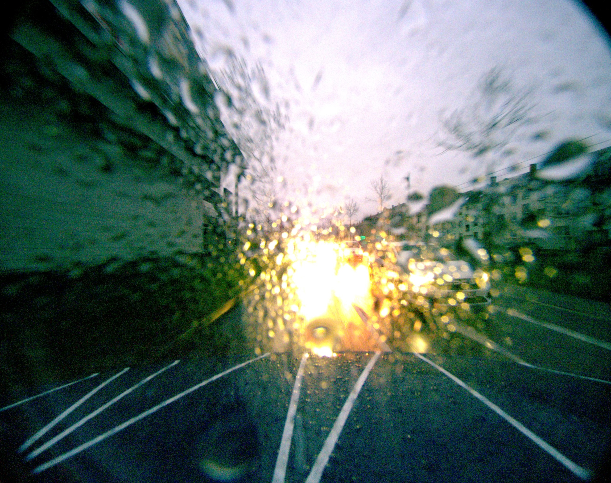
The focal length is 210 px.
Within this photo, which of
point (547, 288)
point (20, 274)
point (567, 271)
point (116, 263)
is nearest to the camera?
point (547, 288)

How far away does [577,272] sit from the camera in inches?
365

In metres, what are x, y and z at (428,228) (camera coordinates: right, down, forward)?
(38.52, -4.79, 67.94)

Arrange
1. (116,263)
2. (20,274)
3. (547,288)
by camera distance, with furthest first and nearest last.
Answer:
(116,263)
(20,274)
(547,288)

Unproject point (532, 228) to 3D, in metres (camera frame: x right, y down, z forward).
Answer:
(39.02, -2.63, 37.02)

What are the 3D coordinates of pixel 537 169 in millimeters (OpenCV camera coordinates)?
(44075, -14168, 40955)

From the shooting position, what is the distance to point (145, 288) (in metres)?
7.72

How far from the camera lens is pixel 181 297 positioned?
5687mm

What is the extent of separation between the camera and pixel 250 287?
24.8 ft

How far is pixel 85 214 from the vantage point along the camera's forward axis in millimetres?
12071

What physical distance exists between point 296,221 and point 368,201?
31.2 ft

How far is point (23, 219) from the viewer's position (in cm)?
937

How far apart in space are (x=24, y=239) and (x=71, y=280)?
2839 millimetres

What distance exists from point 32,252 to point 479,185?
1343 inches

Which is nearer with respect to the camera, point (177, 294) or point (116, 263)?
point (177, 294)

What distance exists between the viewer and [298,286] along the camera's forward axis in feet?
26.9

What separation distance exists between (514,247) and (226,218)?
140ft

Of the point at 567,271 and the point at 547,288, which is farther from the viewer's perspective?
the point at 567,271

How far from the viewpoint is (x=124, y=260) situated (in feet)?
48.3

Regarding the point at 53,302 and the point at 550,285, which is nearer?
the point at 53,302

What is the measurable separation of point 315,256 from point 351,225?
16.3m

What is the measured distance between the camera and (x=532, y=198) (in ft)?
121

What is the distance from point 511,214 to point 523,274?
148 ft
